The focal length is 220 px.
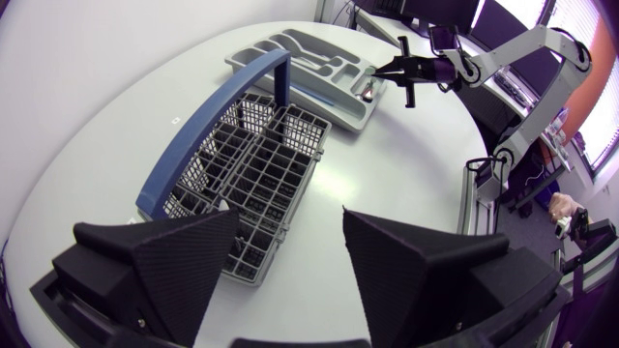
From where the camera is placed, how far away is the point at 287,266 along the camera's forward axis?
0.928 ft

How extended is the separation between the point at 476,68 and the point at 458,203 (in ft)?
0.948

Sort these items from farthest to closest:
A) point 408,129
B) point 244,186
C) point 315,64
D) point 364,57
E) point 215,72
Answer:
point 364,57, point 315,64, point 215,72, point 408,129, point 244,186

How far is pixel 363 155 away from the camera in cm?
41.7

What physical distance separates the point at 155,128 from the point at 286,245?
1.182 feet

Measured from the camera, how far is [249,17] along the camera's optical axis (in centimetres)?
77.2

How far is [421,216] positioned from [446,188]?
4.34 inches

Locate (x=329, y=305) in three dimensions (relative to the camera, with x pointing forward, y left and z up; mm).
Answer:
(254, -40, -207)

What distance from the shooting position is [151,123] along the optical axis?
40.0 cm

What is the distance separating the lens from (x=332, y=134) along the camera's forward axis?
43.7 centimetres

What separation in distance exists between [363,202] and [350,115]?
0.688 feet

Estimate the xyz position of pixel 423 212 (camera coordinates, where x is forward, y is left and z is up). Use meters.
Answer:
(0.357, -0.230, -0.103)

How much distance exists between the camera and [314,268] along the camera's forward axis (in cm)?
28.5

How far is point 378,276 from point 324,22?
1031 millimetres

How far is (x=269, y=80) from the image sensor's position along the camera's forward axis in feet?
1.456

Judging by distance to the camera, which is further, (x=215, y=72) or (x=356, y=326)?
(x=215, y=72)

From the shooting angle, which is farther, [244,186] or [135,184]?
[135,184]

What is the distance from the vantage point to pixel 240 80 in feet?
0.529

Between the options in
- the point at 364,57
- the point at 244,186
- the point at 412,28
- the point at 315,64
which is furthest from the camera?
the point at 412,28

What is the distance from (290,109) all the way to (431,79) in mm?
307

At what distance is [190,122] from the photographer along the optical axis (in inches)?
5.16

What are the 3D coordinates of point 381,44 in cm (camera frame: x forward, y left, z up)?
(77.8, -33.5, 46.6)

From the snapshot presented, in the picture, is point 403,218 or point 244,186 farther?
point 403,218
